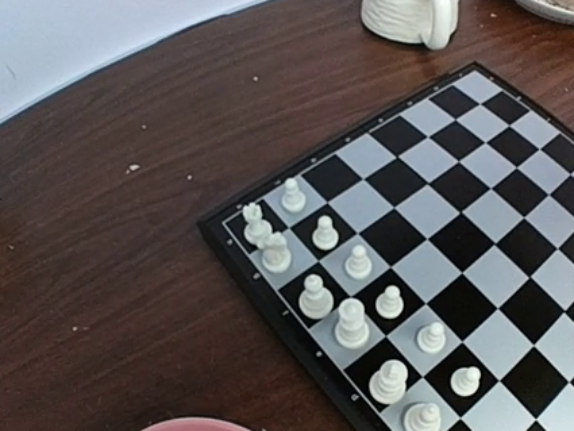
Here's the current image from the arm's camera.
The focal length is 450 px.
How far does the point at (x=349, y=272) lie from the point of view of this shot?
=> Estimated at 268 millimeters.
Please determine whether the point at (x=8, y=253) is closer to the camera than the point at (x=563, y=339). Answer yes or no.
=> no
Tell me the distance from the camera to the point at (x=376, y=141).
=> The point at (x=376, y=141) sits about 330 millimeters away.
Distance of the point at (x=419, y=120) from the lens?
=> 338 millimeters.
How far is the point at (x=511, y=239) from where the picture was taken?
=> 270 millimeters or so.
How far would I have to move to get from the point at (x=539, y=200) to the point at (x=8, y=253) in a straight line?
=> That's roughly 419 millimeters.
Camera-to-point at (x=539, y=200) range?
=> Somewhere near 283 millimeters.
